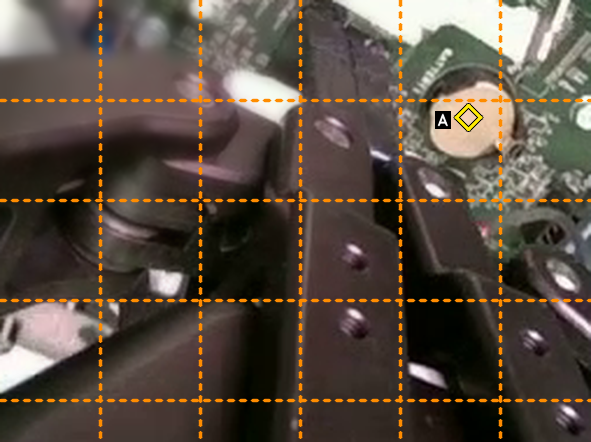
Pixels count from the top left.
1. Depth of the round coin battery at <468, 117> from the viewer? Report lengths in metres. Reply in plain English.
The distance between the lens and the round coin battery at <468, 117> is 0.207m.
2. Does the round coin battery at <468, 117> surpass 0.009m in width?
Yes
